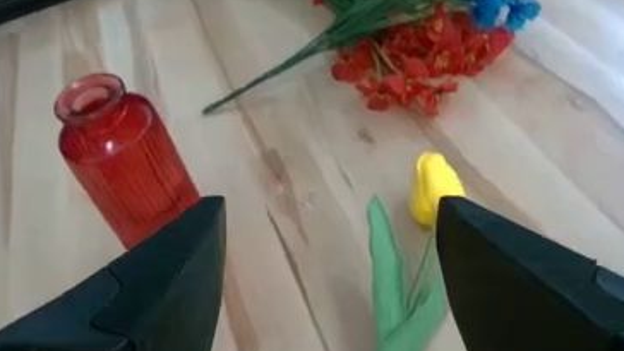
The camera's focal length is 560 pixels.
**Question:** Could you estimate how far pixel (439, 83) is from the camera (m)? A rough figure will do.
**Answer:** 0.41

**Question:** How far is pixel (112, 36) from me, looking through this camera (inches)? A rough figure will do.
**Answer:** 21

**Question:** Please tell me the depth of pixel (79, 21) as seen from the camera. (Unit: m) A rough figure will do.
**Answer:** 0.58

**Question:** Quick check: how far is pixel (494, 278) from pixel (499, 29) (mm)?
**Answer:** 365

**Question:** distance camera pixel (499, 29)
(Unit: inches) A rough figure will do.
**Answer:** 16

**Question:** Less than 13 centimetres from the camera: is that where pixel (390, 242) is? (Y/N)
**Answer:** N

